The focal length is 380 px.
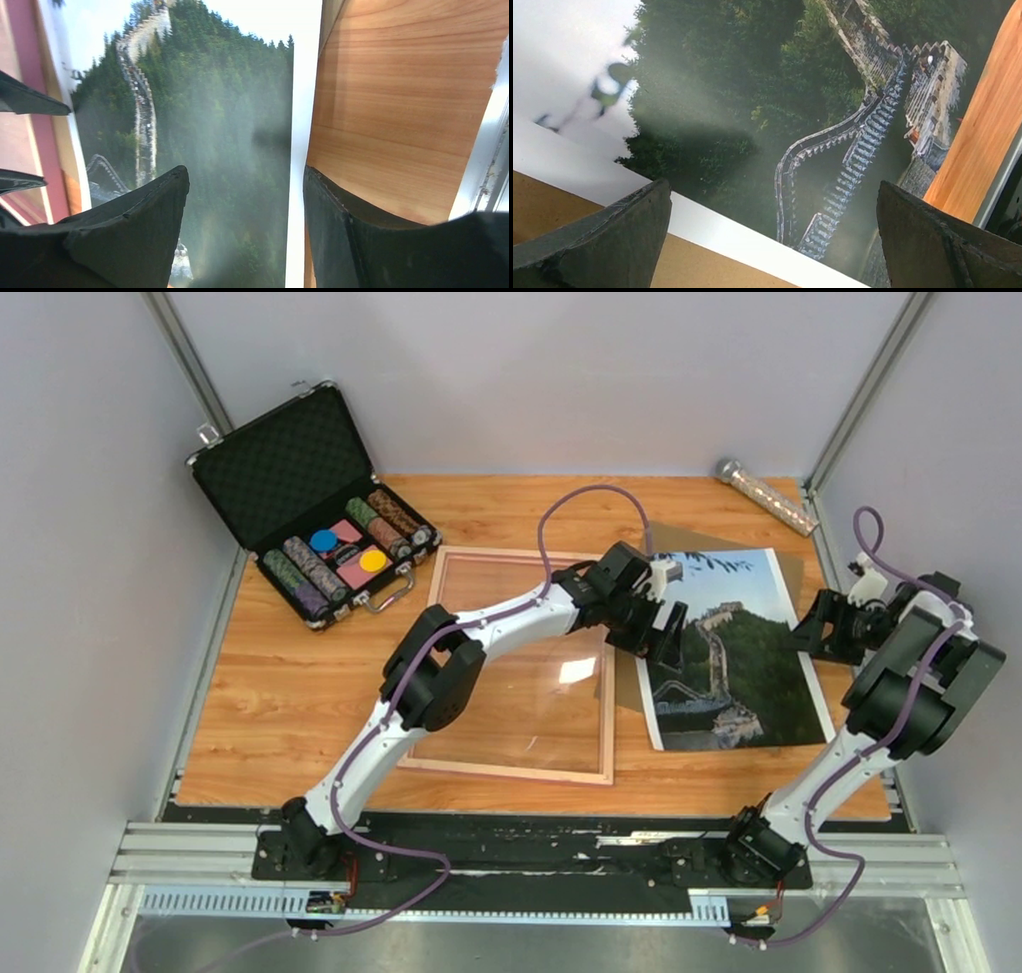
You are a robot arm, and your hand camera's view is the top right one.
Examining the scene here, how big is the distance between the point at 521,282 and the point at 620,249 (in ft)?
0.132

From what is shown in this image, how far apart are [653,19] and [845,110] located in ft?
0.359

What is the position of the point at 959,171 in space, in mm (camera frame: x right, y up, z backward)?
(154, -22, -296)

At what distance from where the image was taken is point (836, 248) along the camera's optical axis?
21.9cm

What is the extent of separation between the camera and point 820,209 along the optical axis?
205 millimetres

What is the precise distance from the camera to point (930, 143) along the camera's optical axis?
256mm

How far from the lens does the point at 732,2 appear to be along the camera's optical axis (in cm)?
15.3

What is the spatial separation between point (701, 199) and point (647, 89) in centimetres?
5.2

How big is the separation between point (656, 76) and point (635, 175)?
0.126ft

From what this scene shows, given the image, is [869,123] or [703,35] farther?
[869,123]

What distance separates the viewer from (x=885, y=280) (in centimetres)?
25.5

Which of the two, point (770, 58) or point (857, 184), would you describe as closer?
point (770, 58)

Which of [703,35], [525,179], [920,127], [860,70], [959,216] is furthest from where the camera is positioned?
[959,216]

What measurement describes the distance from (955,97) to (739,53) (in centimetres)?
17.8

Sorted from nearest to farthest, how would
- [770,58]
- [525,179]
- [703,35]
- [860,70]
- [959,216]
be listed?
[525,179], [703,35], [770,58], [860,70], [959,216]

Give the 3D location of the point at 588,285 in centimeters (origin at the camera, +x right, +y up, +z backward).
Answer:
(-4.0, -3.2, -8.5)

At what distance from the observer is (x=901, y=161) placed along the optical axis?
0.786 feet

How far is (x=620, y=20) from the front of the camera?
0.130 meters

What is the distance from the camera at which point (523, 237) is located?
0.126 m

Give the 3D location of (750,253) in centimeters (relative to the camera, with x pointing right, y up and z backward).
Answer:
(-0.8, -5.4, -18.4)

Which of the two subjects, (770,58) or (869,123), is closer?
(770,58)

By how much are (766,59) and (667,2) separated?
0.049m

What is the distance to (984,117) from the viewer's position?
0.991 ft
